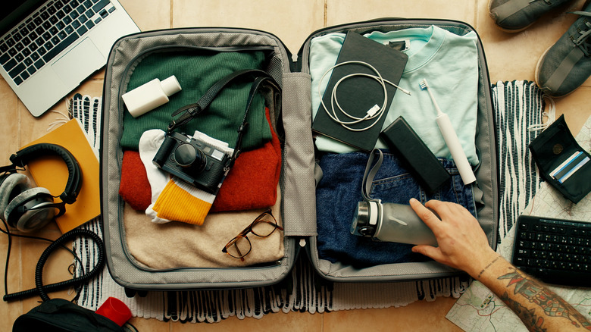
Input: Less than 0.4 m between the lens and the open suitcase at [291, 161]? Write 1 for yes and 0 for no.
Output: 0
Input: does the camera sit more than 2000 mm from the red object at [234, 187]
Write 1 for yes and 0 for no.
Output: 0
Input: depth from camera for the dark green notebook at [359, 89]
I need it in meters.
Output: ~0.839 m
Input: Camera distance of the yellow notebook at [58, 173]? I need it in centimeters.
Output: ~93.1 cm
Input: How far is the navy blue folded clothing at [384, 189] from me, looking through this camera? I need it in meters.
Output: ~0.838 m
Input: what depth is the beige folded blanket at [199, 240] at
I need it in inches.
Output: ~31.9 in
